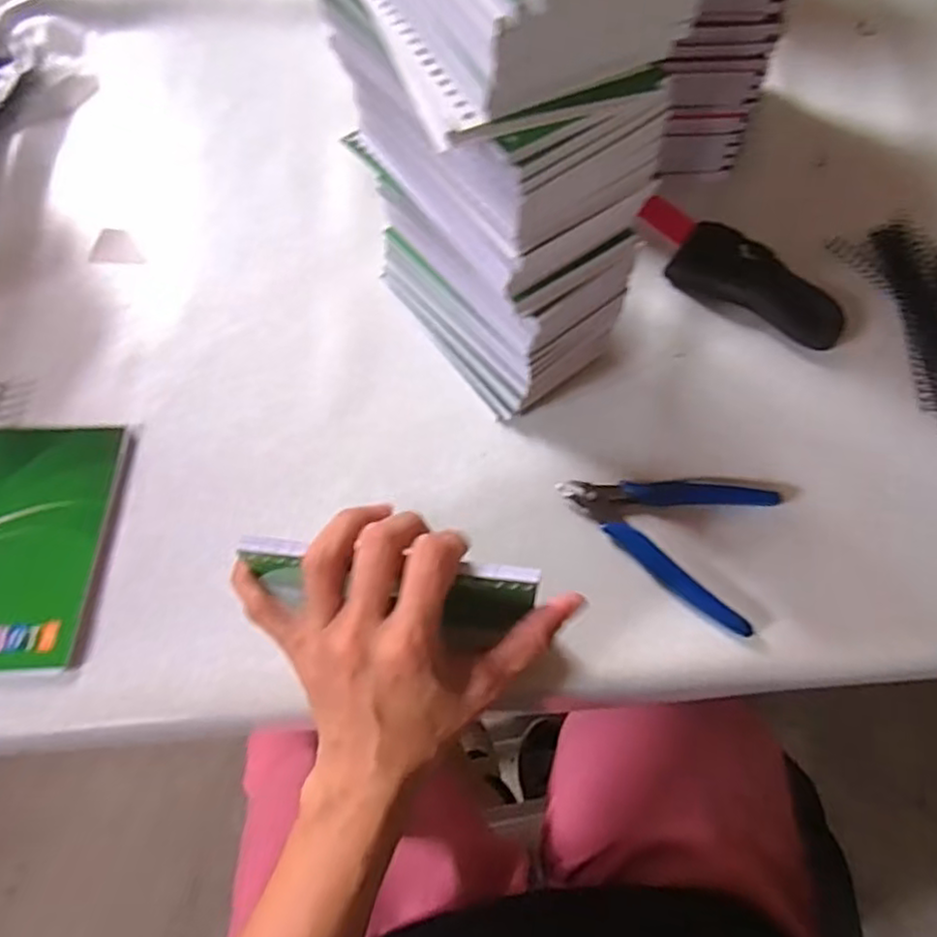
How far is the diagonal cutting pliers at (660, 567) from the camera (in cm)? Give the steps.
Edge pixels: (561, 494), (785, 494)
Real size across the line of sight ≈ 12.7 cm
Size in the image = 785 - 561 = 224 px
Focal length ≈ 670 px
Distance from the camera = focal length * real size / size in the image = 670 * 12.7 / 224 = 38.0 cm
